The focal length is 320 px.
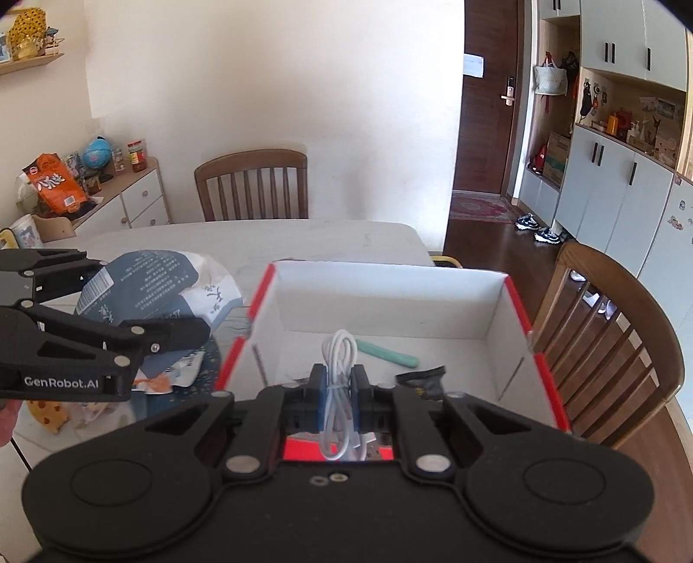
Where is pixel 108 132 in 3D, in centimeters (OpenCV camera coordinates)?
(-109.0, -76.6, 107.5)

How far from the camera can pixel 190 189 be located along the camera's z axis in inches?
51.00

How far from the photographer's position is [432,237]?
1434mm

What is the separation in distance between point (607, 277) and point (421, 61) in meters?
0.982

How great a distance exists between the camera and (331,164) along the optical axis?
1.243 m

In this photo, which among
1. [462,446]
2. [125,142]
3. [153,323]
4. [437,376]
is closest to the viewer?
[462,446]

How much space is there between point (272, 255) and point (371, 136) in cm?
83.6

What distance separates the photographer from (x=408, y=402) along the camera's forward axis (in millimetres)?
88

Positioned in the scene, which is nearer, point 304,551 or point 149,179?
point 304,551

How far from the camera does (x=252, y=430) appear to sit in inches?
2.72

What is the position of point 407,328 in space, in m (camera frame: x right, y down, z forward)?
(0.086, 0.042, 0.406)

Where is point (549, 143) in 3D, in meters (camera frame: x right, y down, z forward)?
(1.715, -1.240, 2.009)

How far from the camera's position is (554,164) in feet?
6.599

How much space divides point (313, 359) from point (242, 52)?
1.190m

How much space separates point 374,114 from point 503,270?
1.363 m

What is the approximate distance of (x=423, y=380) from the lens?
32.4 cm

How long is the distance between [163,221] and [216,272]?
1388 mm

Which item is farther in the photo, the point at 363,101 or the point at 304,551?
the point at 363,101

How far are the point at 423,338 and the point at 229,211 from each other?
1.121 metres

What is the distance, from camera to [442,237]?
4.684ft

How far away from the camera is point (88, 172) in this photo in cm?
102.6

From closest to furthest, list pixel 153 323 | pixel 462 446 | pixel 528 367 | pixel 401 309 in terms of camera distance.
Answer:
1. pixel 462 446
2. pixel 153 323
3. pixel 528 367
4. pixel 401 309

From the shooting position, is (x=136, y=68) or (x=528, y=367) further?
(x=136, y=68)
